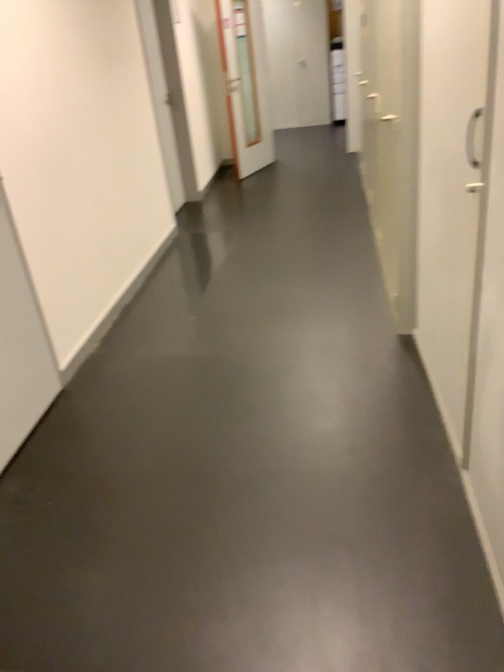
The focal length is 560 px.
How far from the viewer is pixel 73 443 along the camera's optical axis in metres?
2.30

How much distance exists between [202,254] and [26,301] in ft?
5.94

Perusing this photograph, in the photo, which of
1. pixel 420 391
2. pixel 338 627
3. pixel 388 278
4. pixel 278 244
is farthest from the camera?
pixel 278 244

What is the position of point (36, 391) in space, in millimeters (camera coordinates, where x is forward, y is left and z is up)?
(2576, 979, -286)

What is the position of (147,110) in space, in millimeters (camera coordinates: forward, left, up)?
(4445, 820, 1724)

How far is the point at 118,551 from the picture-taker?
1766 mm

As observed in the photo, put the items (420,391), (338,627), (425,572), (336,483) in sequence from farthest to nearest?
(420,391)
(336,483)
(425,572)
(338,627)

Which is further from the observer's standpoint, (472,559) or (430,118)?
(430,118)

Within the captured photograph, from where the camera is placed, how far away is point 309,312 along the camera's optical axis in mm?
3150

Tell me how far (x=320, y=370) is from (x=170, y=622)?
1.34 metres

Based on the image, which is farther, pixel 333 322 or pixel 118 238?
pixel 118 238

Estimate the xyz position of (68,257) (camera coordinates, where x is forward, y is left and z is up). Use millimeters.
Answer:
(2969, 963, 377)

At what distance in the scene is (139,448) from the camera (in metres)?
2.22

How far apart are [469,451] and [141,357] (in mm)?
1805

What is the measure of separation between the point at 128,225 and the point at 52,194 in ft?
3.70

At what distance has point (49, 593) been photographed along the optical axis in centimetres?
165

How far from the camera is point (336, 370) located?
257 centimetres

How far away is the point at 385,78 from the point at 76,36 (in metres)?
1.85

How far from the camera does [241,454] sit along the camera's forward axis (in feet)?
6.98

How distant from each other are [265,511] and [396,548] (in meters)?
0.43

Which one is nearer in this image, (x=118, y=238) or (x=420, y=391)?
(x=420, y=391)

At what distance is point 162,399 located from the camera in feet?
8.28

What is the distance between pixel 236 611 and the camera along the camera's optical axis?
5.04 ft
